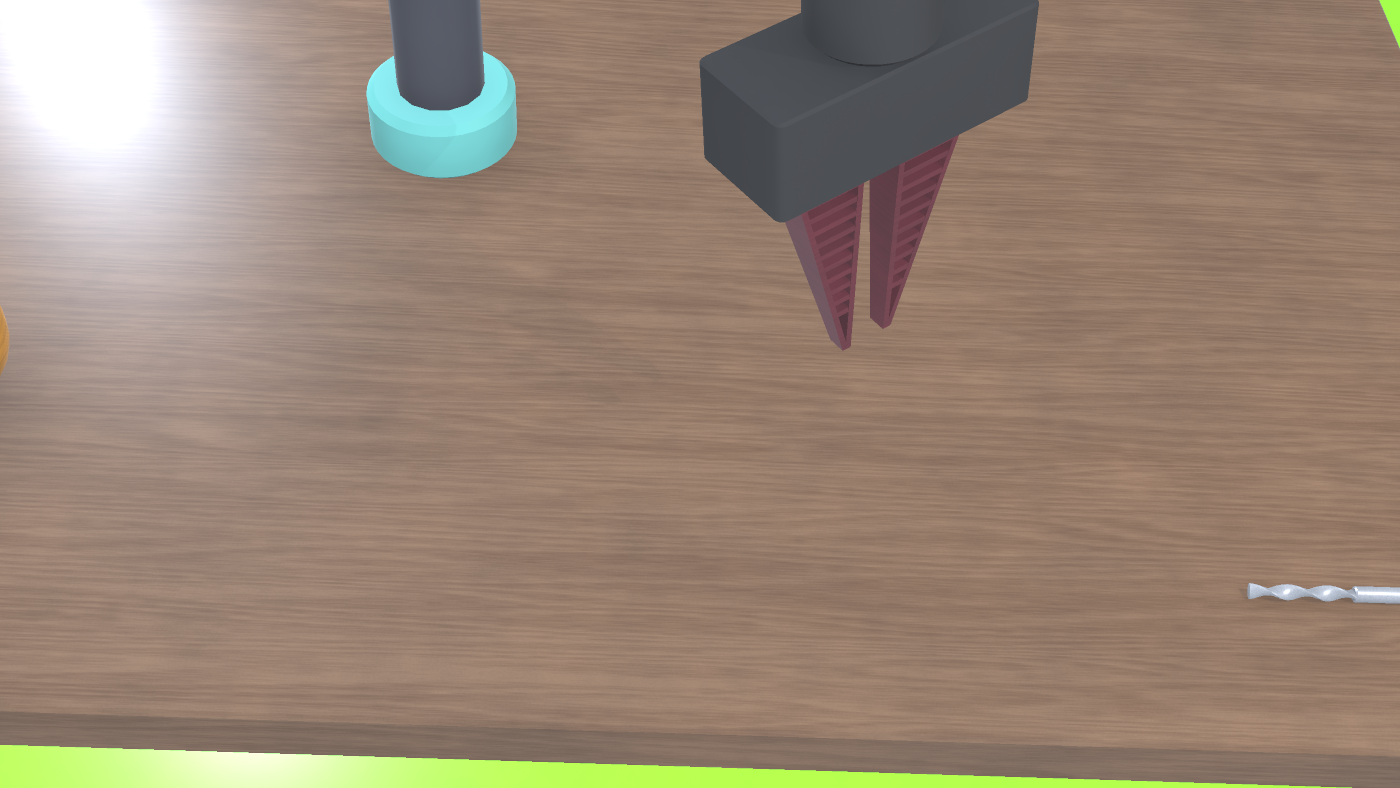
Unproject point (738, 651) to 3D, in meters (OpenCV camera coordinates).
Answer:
(0.016, 0.107, 0.716)

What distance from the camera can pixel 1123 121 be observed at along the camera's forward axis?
0.962m

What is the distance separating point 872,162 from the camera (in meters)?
0.612

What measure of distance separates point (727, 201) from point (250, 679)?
356 mm

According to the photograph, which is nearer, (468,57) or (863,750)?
(863,750)

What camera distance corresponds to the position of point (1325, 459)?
2.633ft

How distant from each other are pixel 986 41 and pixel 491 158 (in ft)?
1.188

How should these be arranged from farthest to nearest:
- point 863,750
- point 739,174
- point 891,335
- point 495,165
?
1. point 495,165
2. point 891,335
3. point 863,750
4. point 739,174

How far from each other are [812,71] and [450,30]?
0.314 metres

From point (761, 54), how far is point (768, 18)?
425 mm

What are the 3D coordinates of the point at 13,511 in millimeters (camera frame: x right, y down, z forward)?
(-296, 51, 747)

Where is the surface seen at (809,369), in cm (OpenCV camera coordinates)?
(5.2, -1.2, 82.5)

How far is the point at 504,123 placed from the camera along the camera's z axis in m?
0.897

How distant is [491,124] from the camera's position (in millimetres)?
888

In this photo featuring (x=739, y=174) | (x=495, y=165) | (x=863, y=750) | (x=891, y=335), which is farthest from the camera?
(x=495, y=165)

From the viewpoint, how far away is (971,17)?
1.996 feet

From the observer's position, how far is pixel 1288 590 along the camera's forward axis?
29.31 inches

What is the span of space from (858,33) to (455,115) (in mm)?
354

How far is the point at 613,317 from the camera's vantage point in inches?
33.15

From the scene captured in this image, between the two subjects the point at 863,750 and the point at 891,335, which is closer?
the point at 863,750

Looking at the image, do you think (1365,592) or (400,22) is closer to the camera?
(1365,592)

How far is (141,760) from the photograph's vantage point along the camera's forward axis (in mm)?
1356

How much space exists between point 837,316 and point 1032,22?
0.141 meters
